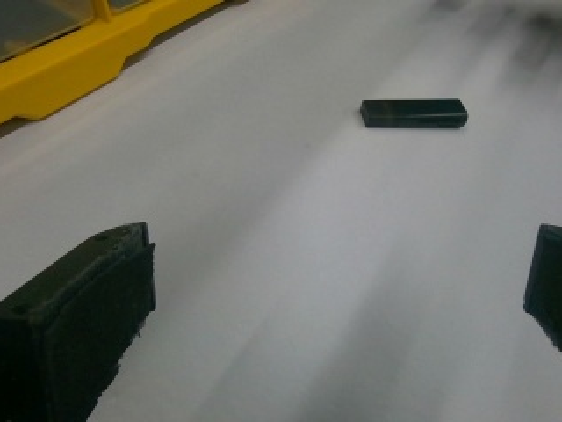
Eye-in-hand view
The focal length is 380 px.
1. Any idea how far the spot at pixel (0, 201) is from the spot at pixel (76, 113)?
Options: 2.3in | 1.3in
2.3in
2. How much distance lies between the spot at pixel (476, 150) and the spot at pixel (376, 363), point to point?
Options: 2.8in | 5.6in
5.6in
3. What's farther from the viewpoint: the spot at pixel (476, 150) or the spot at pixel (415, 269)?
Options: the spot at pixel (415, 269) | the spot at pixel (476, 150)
the spot at pixel (476, 150)
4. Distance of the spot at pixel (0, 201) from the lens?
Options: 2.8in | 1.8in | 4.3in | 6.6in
6.6in
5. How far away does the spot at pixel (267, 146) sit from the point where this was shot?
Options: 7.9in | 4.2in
7.9in
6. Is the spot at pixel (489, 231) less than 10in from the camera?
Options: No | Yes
Yes
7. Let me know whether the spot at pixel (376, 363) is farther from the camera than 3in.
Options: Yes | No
Yes
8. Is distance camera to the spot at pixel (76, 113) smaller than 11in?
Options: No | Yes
Yes
